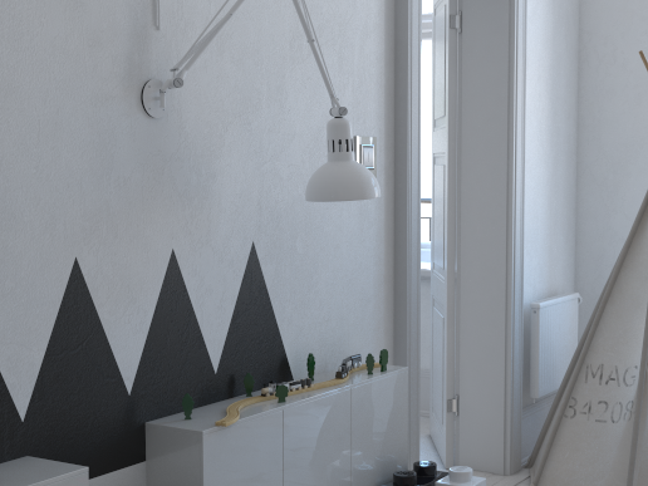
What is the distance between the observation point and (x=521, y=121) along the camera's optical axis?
438cm

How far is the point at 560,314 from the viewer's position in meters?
4.68

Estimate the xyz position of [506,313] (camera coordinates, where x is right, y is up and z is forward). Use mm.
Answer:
(728, -280, 4388)

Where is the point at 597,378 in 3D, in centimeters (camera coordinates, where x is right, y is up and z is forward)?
(102, -51, 408)

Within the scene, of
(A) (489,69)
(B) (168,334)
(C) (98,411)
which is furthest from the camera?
(A) (489,69)

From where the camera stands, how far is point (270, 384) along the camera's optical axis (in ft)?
9.78

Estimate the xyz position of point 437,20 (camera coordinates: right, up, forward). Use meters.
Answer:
(0.49, 0.96, 4.80)

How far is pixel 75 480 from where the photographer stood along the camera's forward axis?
7.54ft

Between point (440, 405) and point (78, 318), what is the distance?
248cm

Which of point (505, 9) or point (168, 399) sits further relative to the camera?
point (505, 9)

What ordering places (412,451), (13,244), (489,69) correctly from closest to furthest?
(13,244)
(412,451)
(489,69)

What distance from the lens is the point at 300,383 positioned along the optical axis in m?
3.05

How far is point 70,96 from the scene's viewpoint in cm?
249

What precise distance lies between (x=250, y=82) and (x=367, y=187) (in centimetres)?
43

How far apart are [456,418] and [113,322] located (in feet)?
7.36

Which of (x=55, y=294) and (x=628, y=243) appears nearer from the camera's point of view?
(x=55, y=294)

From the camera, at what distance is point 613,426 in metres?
3.96

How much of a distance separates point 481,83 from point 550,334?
109cm

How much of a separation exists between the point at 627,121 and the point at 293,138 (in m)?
2.25

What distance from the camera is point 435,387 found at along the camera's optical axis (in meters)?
4.92

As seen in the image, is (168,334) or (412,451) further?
(412,451)

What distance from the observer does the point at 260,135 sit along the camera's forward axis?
3.06m

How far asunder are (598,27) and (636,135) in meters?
0.52
